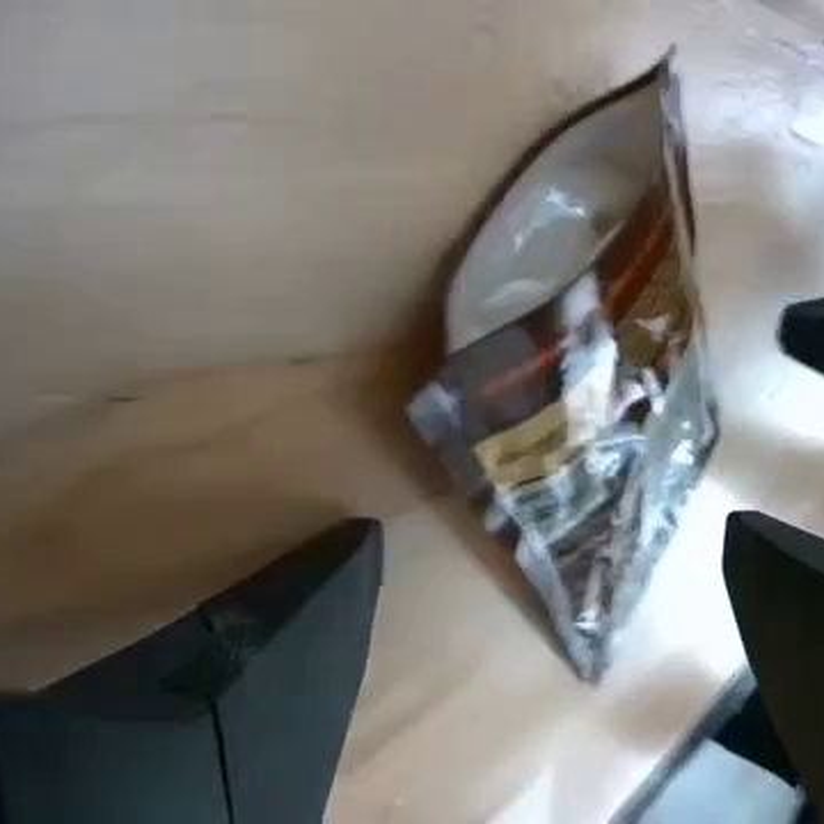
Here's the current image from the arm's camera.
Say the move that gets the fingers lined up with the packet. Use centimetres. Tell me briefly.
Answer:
0.4cm to the right and 1.7cm up, then it's aligned.
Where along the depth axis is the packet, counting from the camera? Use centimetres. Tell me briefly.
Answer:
The camera is 11.6cm from the packet.
